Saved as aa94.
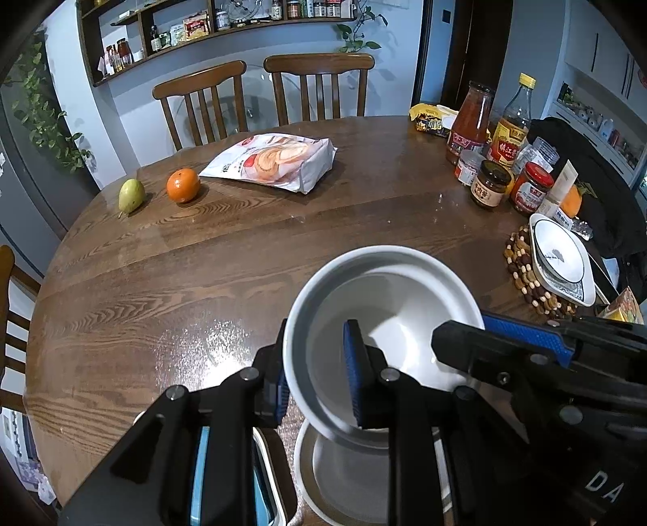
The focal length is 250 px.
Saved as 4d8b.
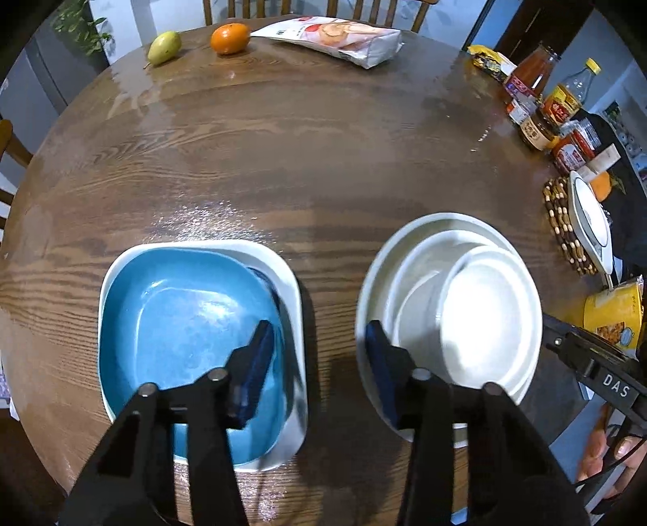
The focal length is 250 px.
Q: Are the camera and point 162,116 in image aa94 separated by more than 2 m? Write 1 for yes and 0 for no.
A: 0
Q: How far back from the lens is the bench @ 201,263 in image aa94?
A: 0.299 m
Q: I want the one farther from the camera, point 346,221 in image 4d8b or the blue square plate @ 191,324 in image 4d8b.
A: point 346,221 in image 4d8b
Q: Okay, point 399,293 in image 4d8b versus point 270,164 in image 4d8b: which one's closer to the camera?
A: point 399,293 in image 4d8b
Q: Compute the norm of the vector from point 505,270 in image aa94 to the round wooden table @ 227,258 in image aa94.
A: 0.386 m
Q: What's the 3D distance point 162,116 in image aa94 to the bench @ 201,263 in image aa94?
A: 1.263 m
